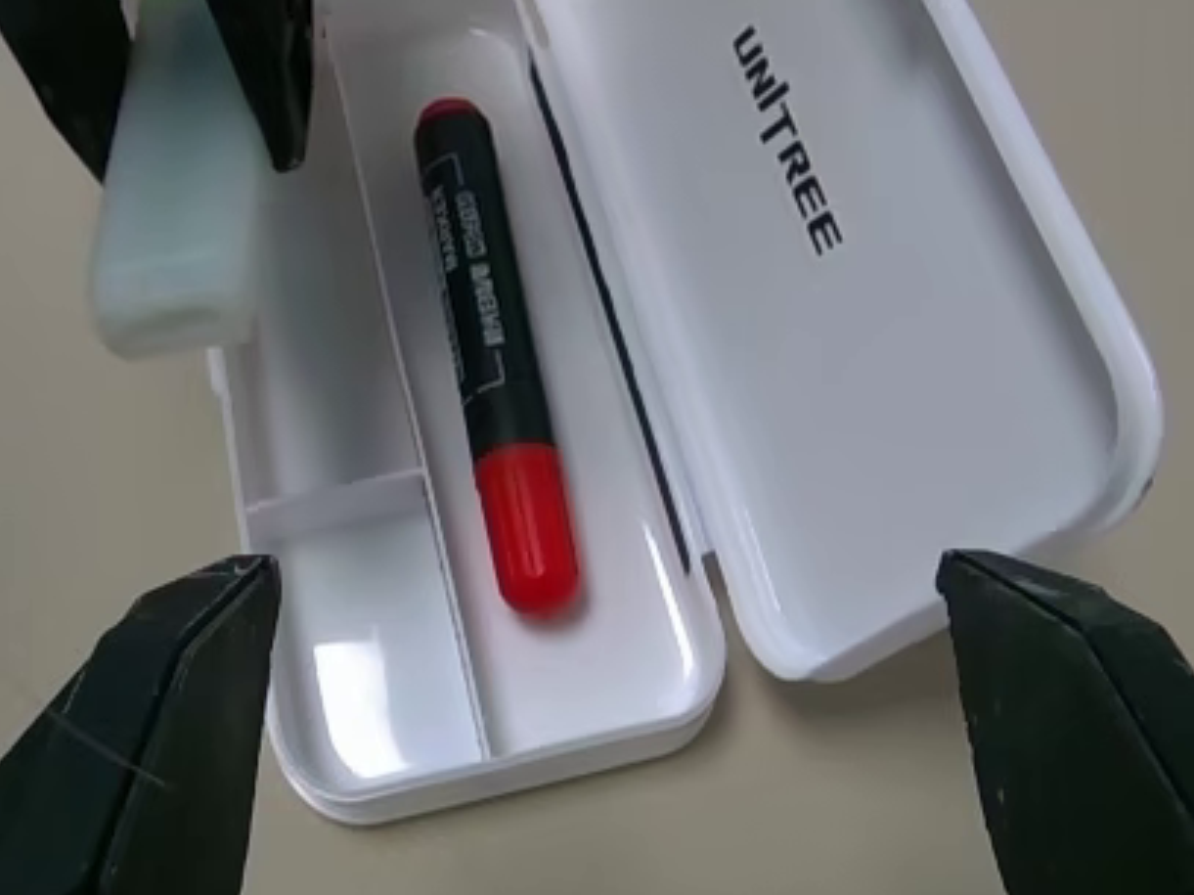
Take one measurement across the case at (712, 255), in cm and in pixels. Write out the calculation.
True span ≈ 15.8 cm
Edge pixels: (239, 502), (1012, 100)
Apparent span = √((1012 − 239)² + (502 − 100)²) = 871 px
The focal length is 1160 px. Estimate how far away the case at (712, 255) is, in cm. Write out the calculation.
Distance = focal length × true span ÷ apparent span = 1160 × 15.8 ÷ 871 = 21.0 cm
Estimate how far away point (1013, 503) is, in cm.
17.1
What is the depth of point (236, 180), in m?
0.187
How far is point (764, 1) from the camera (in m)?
0.221
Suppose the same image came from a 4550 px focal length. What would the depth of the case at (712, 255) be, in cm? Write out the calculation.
Distance = focal length × true span ÷ apparent span = 4550 × 15.8 ÷ 871 = 82.5 cm
